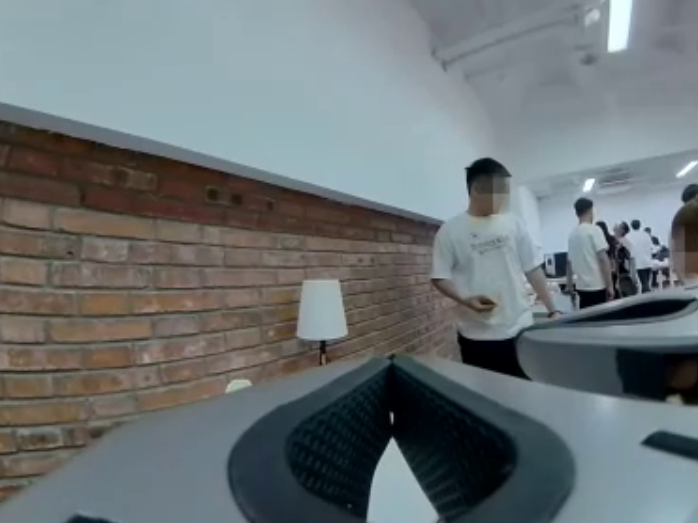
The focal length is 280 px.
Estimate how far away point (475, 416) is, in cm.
6.4
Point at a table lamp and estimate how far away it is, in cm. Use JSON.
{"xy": [322, 311], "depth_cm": 79.6}
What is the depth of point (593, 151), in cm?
307.8
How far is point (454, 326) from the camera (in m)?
1.99
